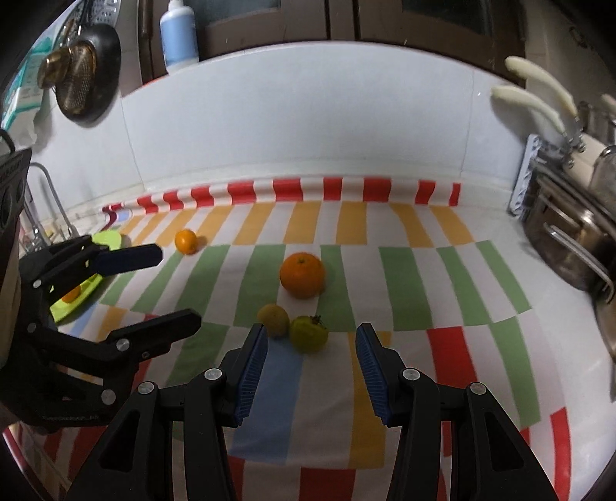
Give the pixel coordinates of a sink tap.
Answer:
[58, 200]

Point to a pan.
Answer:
(106,63)

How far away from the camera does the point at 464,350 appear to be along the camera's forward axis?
16.1 cm

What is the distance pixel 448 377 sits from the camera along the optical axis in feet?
0.482

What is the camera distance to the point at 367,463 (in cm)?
10.9

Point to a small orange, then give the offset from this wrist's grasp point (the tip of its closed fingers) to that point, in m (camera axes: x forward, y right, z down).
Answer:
(186, 241), offset (0.133, -0.155, -0.066)

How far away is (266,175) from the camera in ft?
1.127

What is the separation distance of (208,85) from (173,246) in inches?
9.63

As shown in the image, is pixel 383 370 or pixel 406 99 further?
pixel 406 99

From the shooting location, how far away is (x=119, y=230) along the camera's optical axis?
35.3 centimetres

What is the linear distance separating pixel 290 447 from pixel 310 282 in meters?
0.132

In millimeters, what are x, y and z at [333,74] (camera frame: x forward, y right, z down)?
(242, 30, -256)

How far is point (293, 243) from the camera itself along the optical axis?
0.278 m

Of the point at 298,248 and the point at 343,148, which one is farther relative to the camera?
the point at 343,148

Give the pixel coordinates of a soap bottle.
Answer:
(178, 37)

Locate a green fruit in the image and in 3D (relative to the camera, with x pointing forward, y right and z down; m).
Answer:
(308, 333), at (0.165, -0.002, 0.049)

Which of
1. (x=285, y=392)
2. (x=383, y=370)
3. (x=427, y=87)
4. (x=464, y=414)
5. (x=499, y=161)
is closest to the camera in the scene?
(x=464, y=414)

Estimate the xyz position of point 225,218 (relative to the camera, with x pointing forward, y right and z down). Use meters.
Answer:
(0.334, -0.129, -0.070)

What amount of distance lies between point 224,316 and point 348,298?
4.51 inches

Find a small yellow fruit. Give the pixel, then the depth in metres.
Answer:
(273, 320), 0.177 metres

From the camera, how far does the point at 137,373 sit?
0.154 m

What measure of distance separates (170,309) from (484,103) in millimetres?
508

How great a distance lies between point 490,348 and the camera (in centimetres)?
15.6
